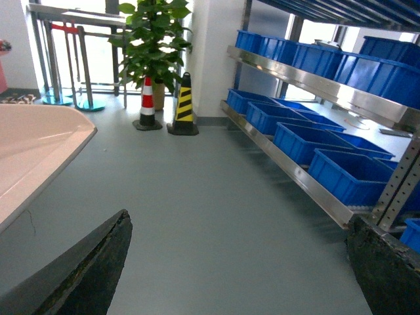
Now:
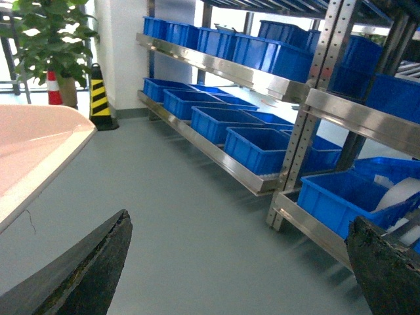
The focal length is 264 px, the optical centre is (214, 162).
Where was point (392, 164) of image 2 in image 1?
out of view
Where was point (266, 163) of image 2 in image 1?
[358, 193]
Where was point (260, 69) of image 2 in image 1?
[368, 91]
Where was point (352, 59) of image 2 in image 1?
out of view
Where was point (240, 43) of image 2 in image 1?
[345, 62]
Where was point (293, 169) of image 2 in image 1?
[392, 206]
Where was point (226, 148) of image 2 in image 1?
[310, 170]
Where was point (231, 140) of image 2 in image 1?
[318, 163]
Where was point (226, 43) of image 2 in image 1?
[328, 61]
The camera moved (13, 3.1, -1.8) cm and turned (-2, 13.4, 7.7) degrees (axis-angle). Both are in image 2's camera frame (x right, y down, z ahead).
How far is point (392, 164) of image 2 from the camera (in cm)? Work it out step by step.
Same point in image 1: out of view, so can't triangulate
Depth by eye ≈ 148.1 cm
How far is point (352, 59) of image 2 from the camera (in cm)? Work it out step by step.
Same point in image 1: out of view, so can't triangulate
Depth by eye ≈ 150.8 cm
